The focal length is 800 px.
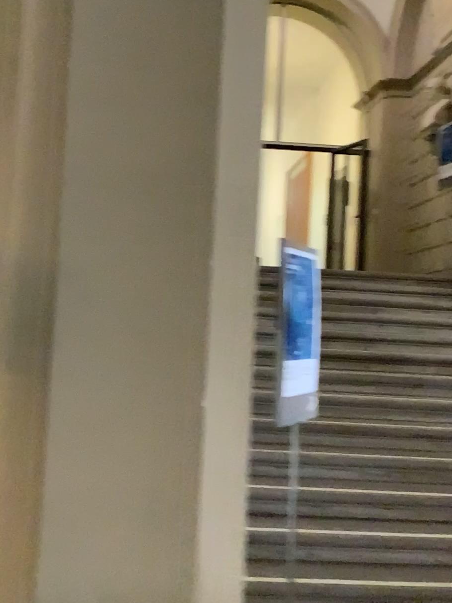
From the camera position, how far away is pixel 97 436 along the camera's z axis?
2677 mm

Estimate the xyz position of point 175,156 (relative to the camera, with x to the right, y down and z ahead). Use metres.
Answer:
(-0.17, -0.50, 2.73)

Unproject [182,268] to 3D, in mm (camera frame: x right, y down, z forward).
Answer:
(-148, -113, 2723)

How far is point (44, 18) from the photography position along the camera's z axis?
9.32 ft

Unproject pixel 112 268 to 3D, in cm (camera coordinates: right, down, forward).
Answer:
(-39, -11, 270)

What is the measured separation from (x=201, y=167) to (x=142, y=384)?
0.77 metres

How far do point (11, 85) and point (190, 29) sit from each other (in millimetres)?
778

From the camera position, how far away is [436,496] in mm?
4660

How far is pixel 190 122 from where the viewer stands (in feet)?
9.00

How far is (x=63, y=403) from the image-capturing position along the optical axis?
268cm

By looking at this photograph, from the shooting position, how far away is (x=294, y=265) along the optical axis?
3.27 metres

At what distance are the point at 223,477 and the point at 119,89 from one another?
1404 millimetres

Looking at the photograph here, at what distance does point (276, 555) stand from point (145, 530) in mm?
1406

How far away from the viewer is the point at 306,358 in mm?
3347

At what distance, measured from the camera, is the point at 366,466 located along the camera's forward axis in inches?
193

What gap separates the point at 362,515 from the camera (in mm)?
4429

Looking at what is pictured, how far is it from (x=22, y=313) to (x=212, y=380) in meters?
0.72
